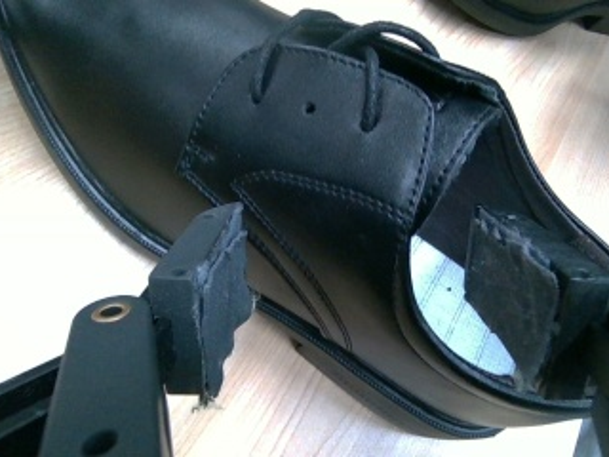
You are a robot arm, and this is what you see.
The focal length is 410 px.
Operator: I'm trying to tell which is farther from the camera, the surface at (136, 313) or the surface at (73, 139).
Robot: the surface at (73, 139)
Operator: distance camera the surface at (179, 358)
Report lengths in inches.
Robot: about 2.9 inches
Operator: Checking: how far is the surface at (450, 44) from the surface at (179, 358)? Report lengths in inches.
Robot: about 11.3 inches
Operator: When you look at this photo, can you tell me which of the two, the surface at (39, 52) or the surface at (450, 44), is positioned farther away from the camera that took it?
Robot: the surface at (450, 44)
